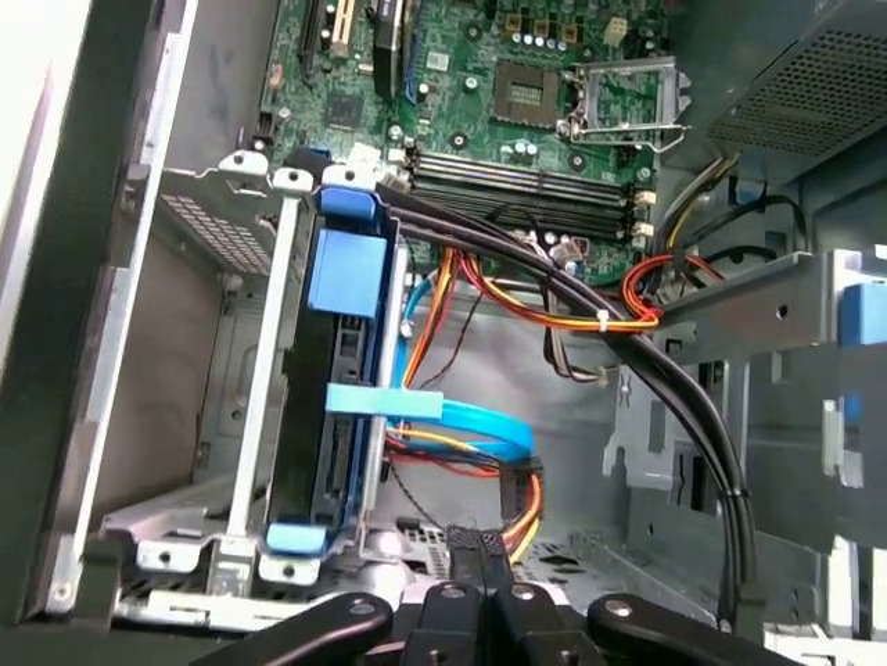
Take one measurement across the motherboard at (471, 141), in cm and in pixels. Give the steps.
Real span ≈ 24.6 cm
Endpoints: (252, 141), (661, 141)
Apparent span = 661 - 252 = 409 px
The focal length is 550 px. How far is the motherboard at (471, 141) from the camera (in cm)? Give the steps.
Depth = focal length · real span / apparent span = 550 · 24.6 / 409 = 33.1 cm
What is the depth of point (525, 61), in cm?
34.5
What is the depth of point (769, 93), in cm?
27.4
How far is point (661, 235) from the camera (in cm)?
33.1
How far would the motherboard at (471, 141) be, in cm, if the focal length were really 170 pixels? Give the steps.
Depth = focal length · real span / apparent span = 170 · 24.6 / 409 = 10.2 cm
